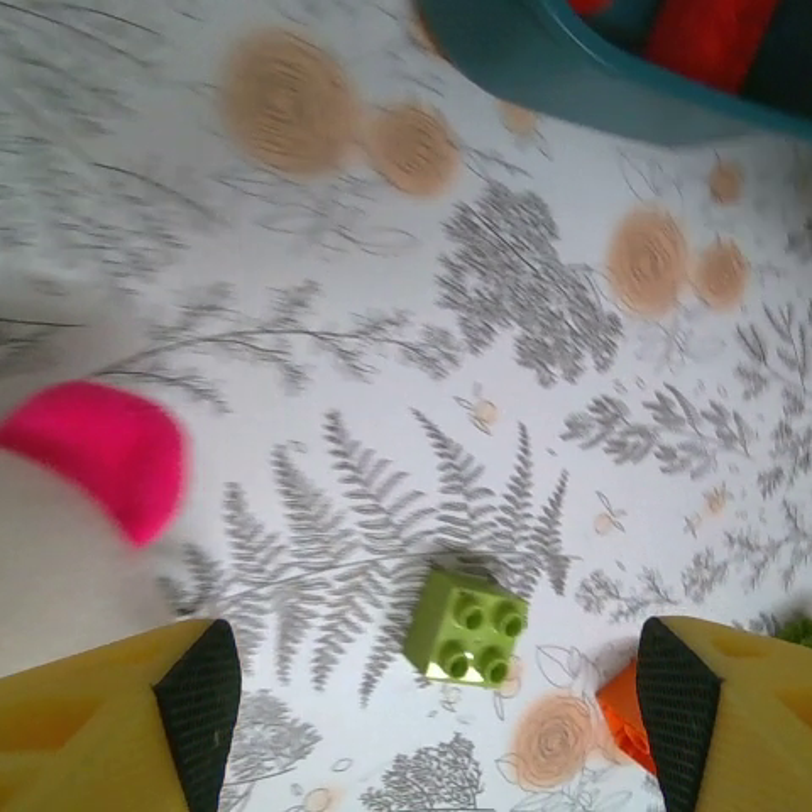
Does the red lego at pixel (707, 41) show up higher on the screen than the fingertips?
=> Yes.
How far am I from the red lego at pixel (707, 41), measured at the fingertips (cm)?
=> About 23.2 cm.
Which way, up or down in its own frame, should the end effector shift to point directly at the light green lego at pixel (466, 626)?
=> Down.
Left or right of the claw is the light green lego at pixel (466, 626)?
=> Right.
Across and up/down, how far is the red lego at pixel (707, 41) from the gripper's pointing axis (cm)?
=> 9.6 cm right; 8.7 cm up.
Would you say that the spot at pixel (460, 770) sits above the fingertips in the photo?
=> No.
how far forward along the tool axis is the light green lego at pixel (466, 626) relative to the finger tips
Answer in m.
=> About 0.090 m.
